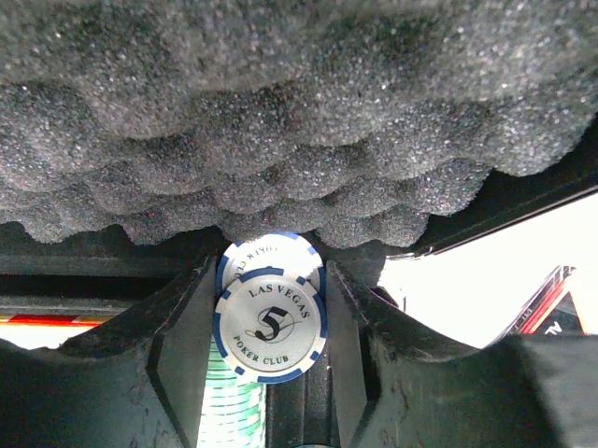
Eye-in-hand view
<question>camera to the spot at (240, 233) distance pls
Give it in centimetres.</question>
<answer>Approximately 13.7 cm.</answer>
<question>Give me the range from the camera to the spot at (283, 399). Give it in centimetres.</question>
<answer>Approximately 17.5 cm.</answer>
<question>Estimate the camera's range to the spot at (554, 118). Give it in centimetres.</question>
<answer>Approximately 6.8 cm.</answer>
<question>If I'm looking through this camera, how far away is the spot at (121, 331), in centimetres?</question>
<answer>Approximately 7.9 cm.</answer>
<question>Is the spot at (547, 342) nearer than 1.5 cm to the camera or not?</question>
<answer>No.</answer>
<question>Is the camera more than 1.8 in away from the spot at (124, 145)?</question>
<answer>Yes.</answer>
